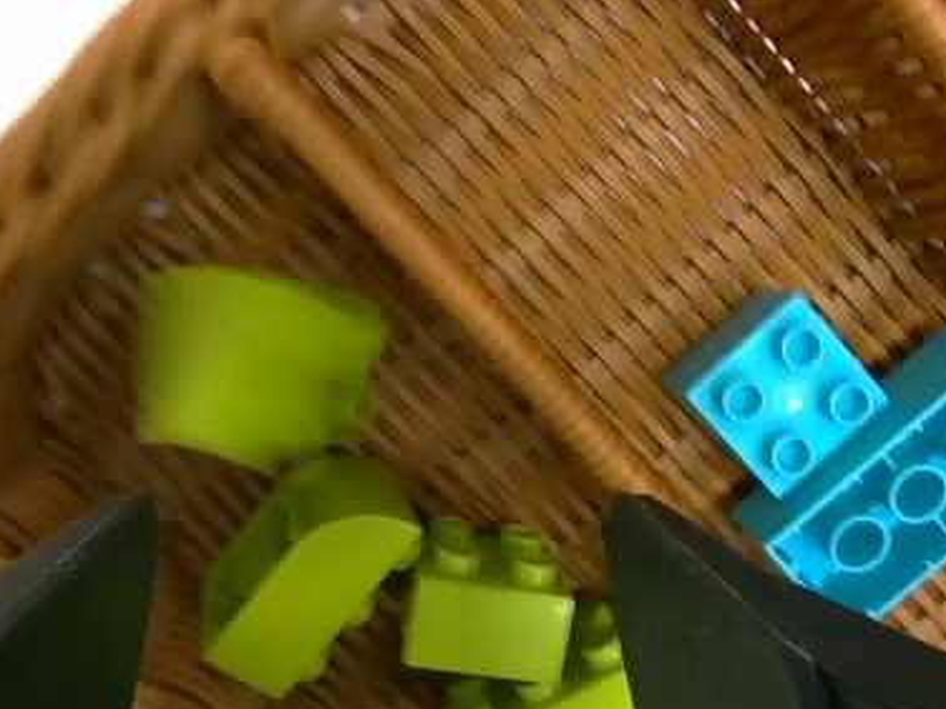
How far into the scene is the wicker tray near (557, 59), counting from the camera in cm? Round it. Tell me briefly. Looks like 21 centimetres.
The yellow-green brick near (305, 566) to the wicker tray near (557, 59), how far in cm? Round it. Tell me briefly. 12 centimetres
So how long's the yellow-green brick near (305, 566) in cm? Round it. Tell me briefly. Estimated 5 centimetres.
